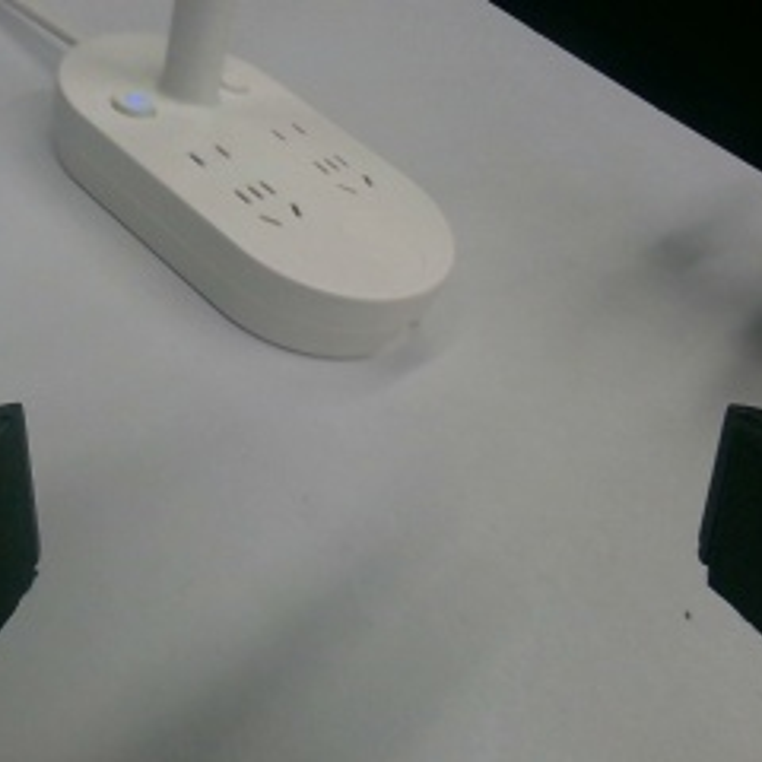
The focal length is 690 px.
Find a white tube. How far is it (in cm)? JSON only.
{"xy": [188, 46], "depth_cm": 25.4}
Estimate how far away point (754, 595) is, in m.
0.080
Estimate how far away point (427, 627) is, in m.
0.189
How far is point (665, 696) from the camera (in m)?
0.196
